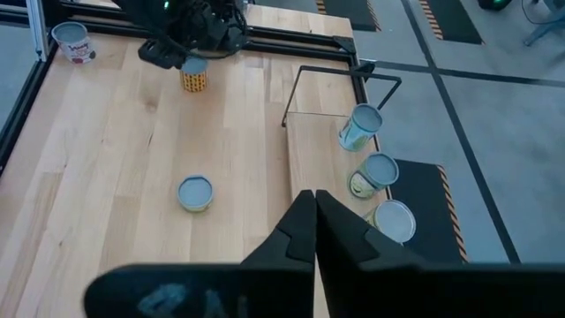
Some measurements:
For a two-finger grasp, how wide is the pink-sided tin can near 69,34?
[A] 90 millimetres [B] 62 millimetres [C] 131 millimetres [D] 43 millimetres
[B]
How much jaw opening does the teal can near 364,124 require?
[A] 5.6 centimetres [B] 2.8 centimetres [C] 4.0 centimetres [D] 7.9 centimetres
[A]
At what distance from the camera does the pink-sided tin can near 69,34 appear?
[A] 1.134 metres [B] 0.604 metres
[B]
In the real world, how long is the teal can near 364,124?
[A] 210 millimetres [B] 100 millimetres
[B]
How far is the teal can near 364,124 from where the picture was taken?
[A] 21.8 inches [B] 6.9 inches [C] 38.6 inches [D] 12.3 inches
[A]
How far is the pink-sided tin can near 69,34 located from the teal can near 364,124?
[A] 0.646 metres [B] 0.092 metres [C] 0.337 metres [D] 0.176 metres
[A]
